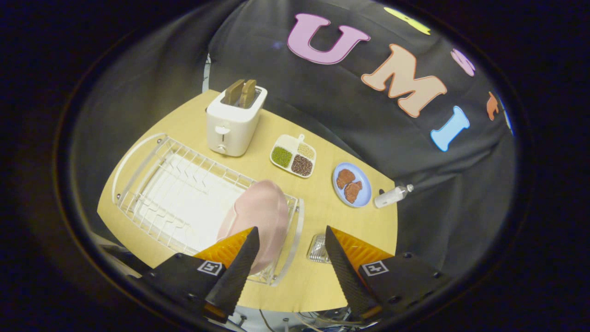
Question: what is distance between the surface at (x=322, y=106) and the surface at (x=227, y=250)
(Unit: mm) A rough figure will do.
Answer: 767 mm

Question: what is distance between the surface at (x=233, y=151) and the surface at (x=405, y=207)
(Unit: mm) A rough figure will do.
Answer: 1233 mm

Question: what is distance between the surface at (x=196, y=195) and the surface at (x=203, y=219)
(Unit: mm) A rough figure will do.
Answer: 76 mm

Question: What depth does the camera see the surface at (x=405, y=207) at? (Unit: mm) A rough figure will do.
Answer: 941 mm

Question: Camera-to-surface at (x=227, y=250) range? (Unit: mm) A rough figure will do.
Answer: 94 mm

Question: Distance from camera: which is greater, the surface at (x=187, y=128) or the surface at (x=203, y=219)?
Answer: the surface at (x=187, y=128)

Question: How much farther than the surface at (x=196, y=195) is the surface at (x=322, y=106) from the camera? (Unit: mm) A rough figure will do.
Answer: 356 mm

Question: From where this photo was taken, how far away is the surface at (x=233, y=151)? (Unit: mm) A rough figure will do.
Answer: 433 mm

